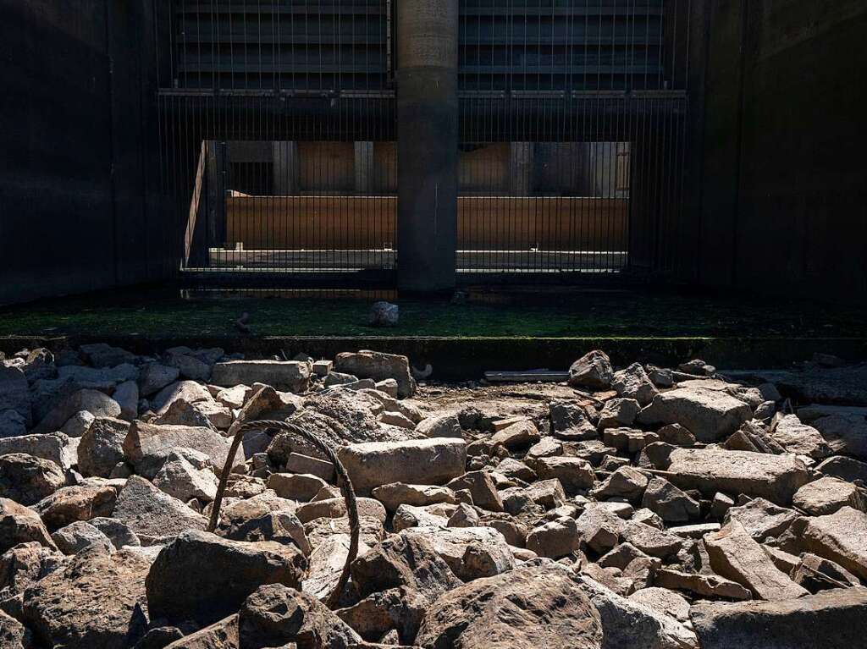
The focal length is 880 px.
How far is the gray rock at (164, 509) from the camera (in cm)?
361.7
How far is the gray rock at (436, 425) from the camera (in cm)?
520.7
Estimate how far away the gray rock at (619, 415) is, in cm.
559.4
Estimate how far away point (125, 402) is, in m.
5.789
